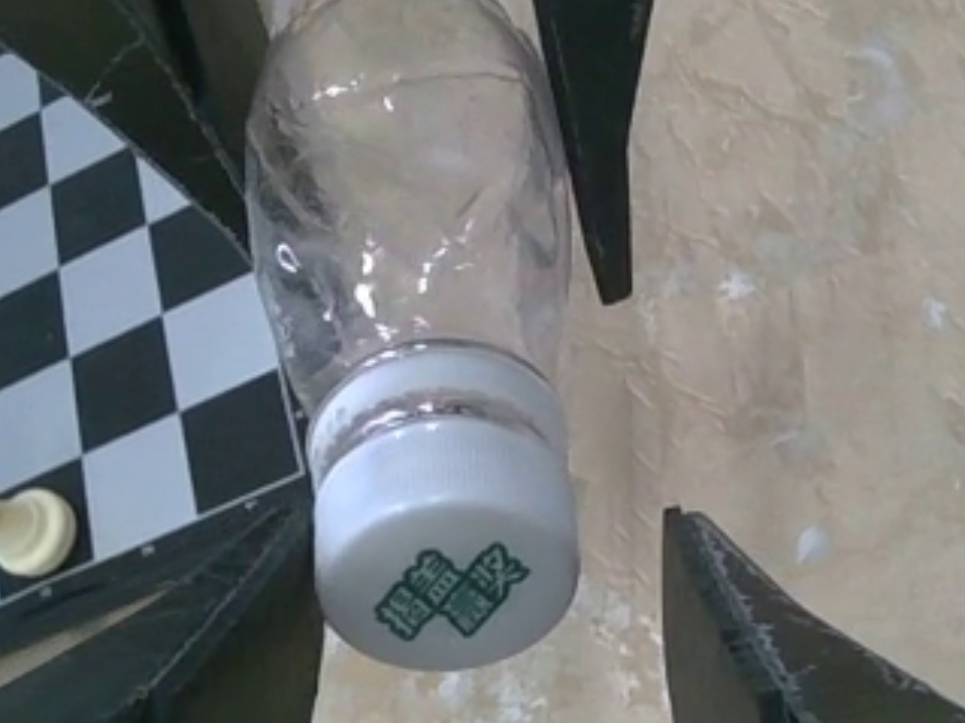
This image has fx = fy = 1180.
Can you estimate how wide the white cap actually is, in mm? Roughly 29 millimetres.
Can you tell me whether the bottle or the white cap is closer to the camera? It's the white cap.
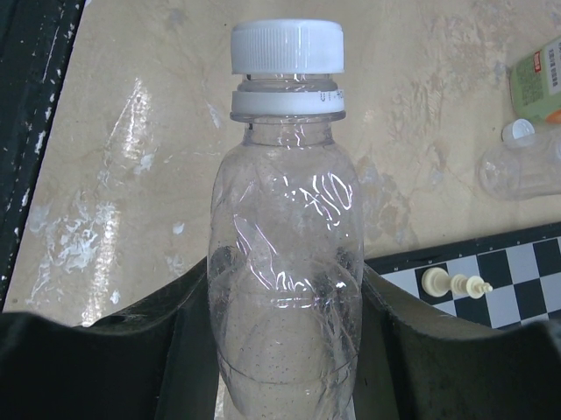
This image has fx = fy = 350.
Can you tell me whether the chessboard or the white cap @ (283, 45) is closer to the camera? It's the white cap.
